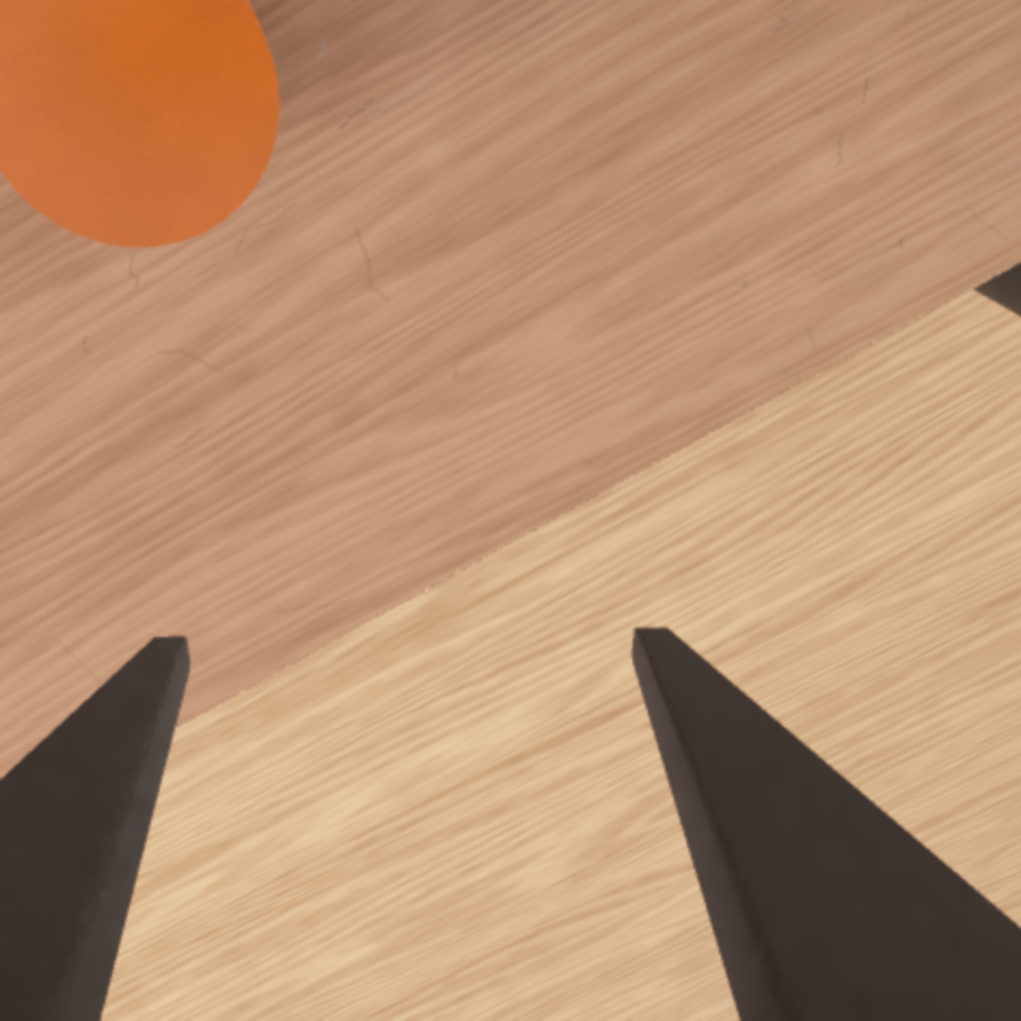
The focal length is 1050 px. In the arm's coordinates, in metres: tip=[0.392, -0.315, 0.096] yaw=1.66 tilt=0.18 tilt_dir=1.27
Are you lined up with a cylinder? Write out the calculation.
Cylinder: at (126, 104)
Where the gripper would land: (277, 171)
Gap right in the image: about -0.026 m
Gap up in the image: about 0.025 m
Image right, in the arm's axes = (cos(yaw), sin(yaw)) = (cos(1.66), sin(1.66)) = (-0.089, 0.996)
Image up, in the arm's axes = (-sin(yaw), cos(yaw)) = (-0.996, -0.089)
Move = gap right * image right + gap up * image up = -0.026 * (-0.089, 0.996) + 0.025 * (-0.996, -0.089) = (-0.023, -0.028) m
New position = tip + move = (0.392, -0.315) + (-0.023, -0.028) = (0.369, -0.343) m
Length of the move = sqrt((-0.023)^2 + (-0.028)^2) = 0.036 m
Lined up (within 0.02 m)? 0.036 >= 0.02, so no
